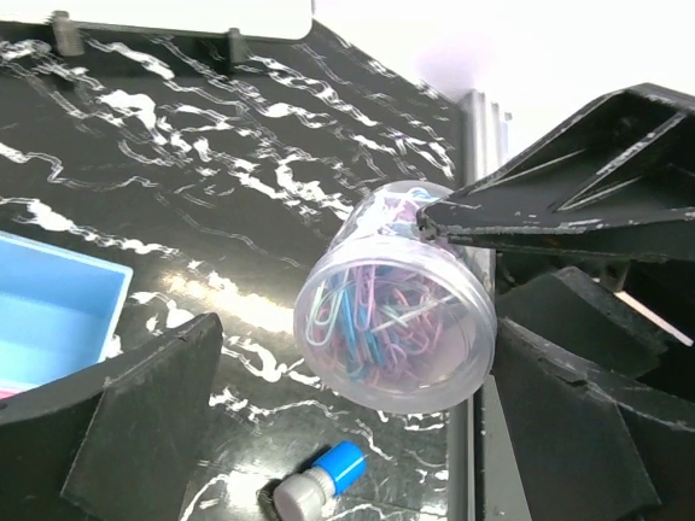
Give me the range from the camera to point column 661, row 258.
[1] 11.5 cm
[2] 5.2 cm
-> [1]
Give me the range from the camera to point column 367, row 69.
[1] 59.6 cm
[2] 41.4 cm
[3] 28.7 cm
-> [1]
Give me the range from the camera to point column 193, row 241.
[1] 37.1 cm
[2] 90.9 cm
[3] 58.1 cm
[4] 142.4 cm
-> [1]
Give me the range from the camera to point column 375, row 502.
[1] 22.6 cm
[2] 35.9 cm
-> [2]
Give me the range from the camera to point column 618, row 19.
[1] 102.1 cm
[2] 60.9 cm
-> [2]
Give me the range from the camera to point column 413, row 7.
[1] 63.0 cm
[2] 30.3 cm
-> [1]
